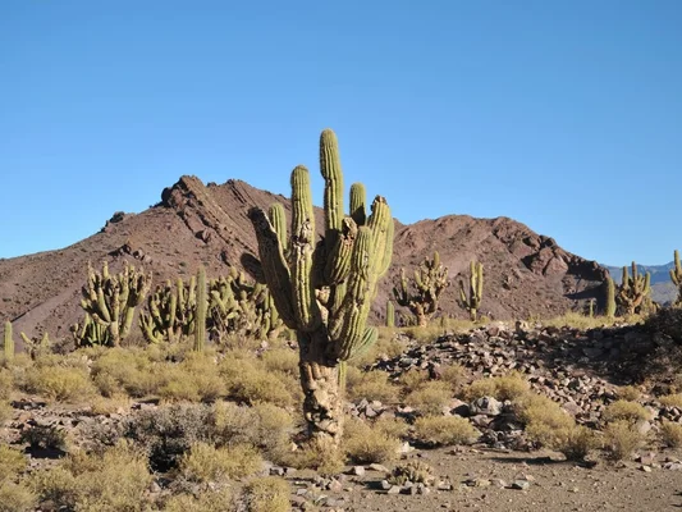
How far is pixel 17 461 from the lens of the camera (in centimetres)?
912

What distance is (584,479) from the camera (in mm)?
9339

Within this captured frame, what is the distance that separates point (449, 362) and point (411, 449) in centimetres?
614

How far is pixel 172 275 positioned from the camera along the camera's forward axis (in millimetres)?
56854

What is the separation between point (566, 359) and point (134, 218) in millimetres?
61179

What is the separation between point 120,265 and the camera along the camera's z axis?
56859 millimetres

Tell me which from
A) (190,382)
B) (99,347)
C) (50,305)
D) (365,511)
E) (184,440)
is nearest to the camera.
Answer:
(365,511)

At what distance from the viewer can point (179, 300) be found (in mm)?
26697

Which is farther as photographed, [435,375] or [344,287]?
[435,375]

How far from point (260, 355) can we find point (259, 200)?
57.3m

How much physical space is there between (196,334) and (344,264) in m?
13.2

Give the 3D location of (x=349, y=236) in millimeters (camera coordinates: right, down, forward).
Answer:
(125, -276, 10085)

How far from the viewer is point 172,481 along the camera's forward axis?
879 centimetres

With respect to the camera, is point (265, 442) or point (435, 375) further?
point (435, 375)

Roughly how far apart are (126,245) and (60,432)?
2005 inches

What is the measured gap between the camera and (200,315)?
22843 mm

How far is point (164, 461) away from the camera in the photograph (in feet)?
32.4

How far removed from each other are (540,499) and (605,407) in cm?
590

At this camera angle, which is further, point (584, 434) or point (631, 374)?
point (631, 374)

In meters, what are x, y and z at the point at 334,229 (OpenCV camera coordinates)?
(-0.09, -0.38, 10.60)

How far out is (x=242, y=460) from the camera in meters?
9.23

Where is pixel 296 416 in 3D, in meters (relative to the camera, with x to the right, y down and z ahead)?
(-0.80, 2.87, 12.94)

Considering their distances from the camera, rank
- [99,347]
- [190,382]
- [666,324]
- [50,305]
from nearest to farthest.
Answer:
[190,382] < [666,324] < [99,347] < [50,305]
